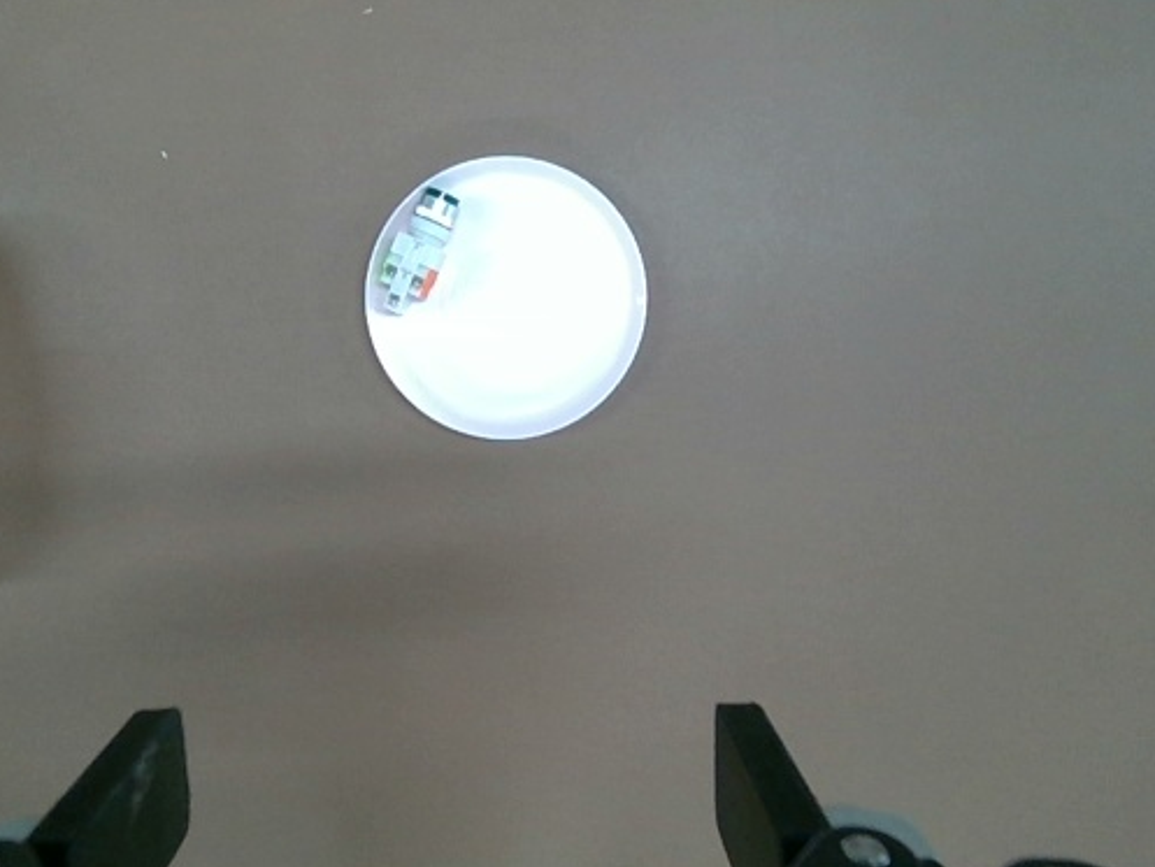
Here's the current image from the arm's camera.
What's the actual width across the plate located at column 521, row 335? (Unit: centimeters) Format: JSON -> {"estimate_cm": 18.4}
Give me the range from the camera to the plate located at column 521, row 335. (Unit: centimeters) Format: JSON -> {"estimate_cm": 60.3}
